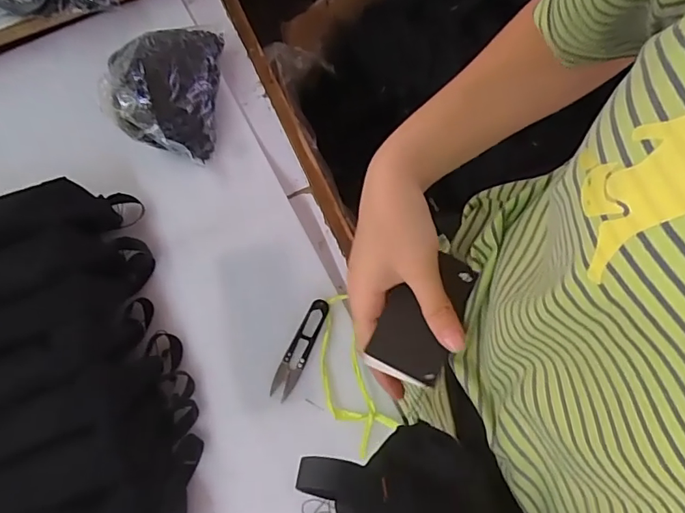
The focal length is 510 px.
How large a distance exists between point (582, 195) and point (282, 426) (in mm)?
371

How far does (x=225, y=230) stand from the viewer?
0.552 metres

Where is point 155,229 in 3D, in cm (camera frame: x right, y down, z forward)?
(-20.2, -2.9, 55.2)

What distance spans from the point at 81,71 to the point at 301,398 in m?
0.457

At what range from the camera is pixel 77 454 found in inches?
16.31

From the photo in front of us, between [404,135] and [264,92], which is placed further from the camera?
[264,92]

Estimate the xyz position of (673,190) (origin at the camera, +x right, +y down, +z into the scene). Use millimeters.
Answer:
(110, -22, 169)

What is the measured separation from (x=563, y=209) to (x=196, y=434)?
0.401 m

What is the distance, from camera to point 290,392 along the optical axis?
1.609 ft

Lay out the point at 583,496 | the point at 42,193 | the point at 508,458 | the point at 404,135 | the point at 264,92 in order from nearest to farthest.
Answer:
the point at 583,496
the point at 508,458
the point at 404,135
the point at 42,193
the point at 264,92

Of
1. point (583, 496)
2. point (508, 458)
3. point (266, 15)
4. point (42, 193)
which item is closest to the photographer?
point (583, 496)

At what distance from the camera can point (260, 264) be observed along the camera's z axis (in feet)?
1.760

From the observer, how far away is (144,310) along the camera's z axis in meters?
0.522

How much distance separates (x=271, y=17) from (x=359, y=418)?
133.9 cm

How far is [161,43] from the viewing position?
0.548m

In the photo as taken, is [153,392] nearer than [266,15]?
Yes

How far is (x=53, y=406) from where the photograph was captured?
1.360 feet

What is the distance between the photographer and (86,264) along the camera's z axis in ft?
1.592

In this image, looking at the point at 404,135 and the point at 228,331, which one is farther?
the point at 228,331

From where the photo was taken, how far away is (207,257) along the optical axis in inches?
21.29

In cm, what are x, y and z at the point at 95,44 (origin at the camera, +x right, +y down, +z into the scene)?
(-29.3, -25.1, 60.5)

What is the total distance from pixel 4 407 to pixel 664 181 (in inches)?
19.28

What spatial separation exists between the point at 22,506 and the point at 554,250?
44.6cm
